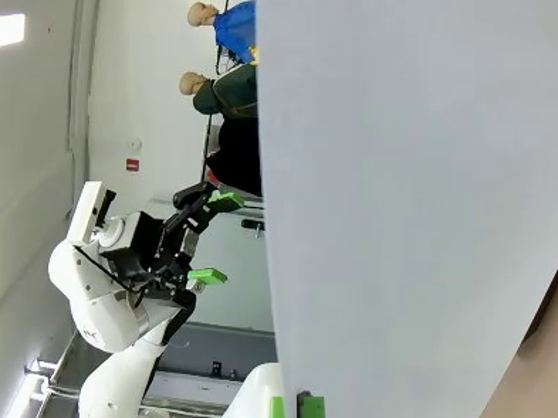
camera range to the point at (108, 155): 14.8 feet
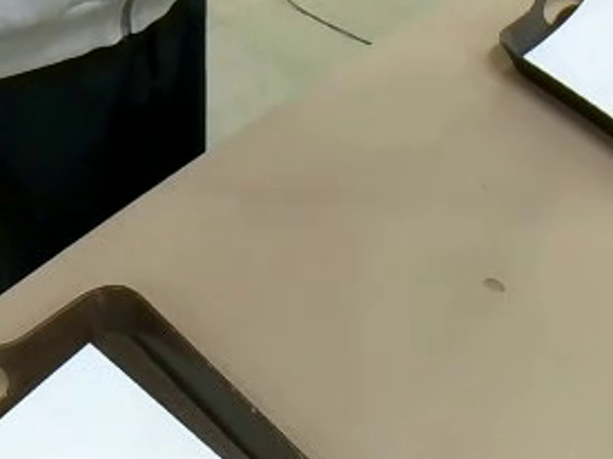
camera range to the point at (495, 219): 2.1 feet
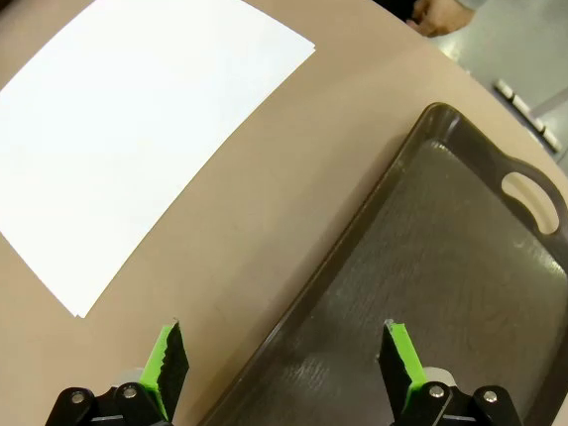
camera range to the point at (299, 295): 0.7 feet
